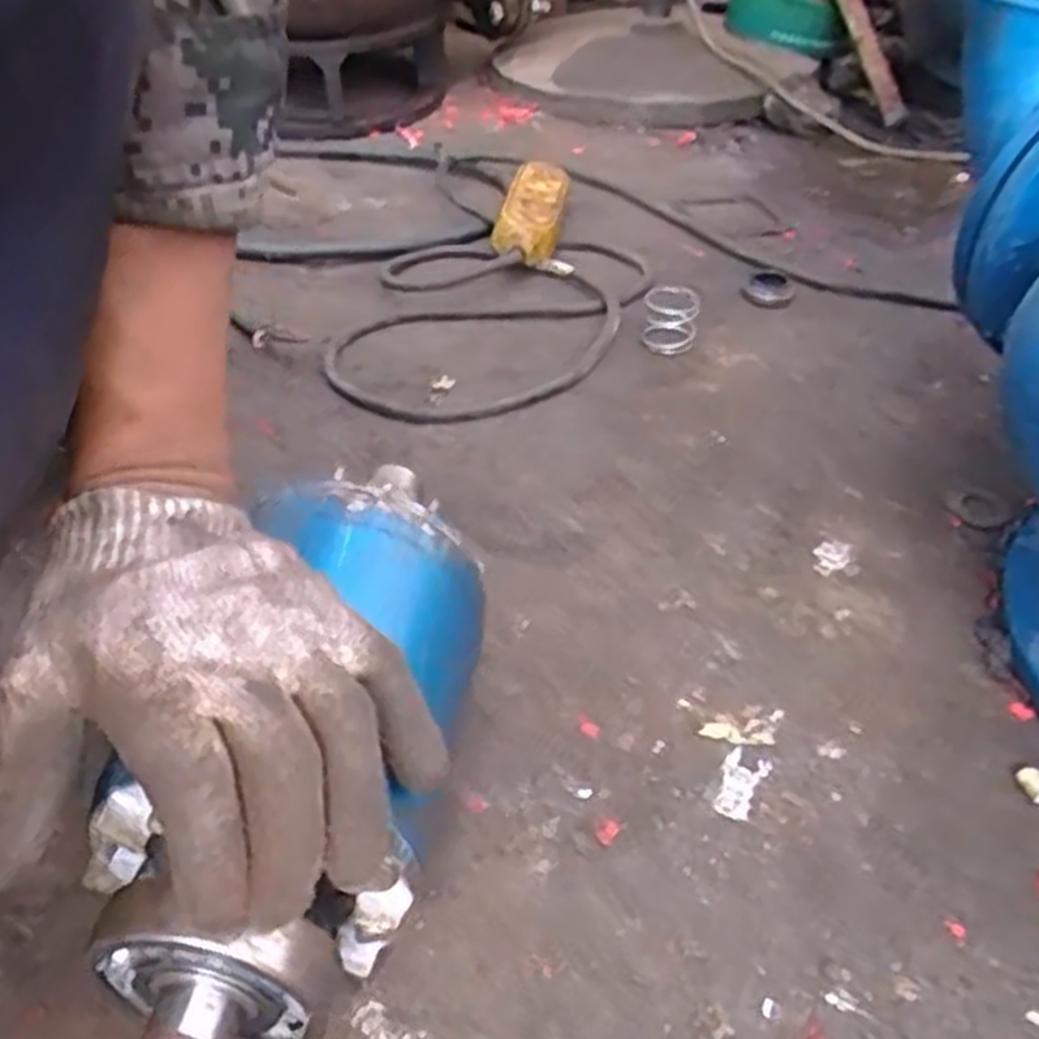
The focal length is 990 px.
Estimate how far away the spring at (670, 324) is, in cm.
79.0
